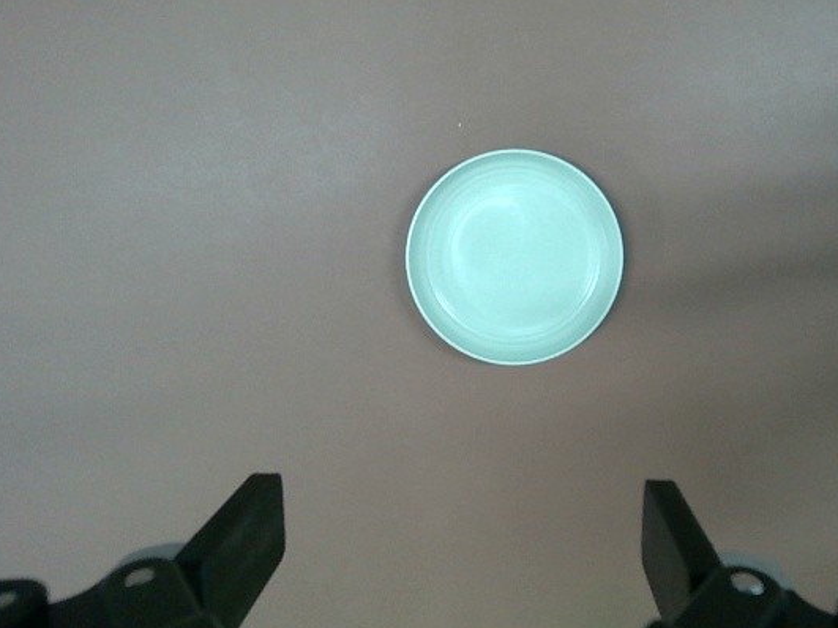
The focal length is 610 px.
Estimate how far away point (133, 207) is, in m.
0.546
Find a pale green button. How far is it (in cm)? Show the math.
Pixel: (516, 243)
Edges: (406, 257), (622, 257)
Span in the image = 622 - 406 = 216 px
Actual span ~ 18.8 cm
Distance = focal length * actual span / span in the image = 610 * 18.8 / 216 = 53.1 cm
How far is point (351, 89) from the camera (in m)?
0.526
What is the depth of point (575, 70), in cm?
52.1
